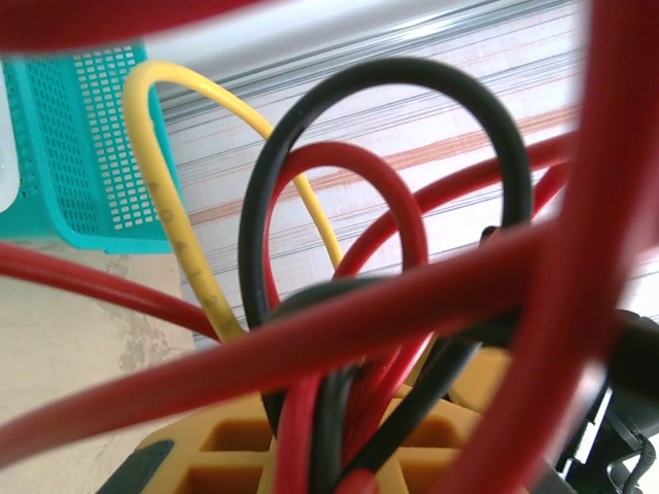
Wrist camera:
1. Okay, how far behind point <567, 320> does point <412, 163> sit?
745 millimetres
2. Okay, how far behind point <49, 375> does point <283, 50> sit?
437 millimetres
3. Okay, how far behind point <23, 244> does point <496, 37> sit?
394 millimetres
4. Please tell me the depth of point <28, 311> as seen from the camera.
386 millimetres
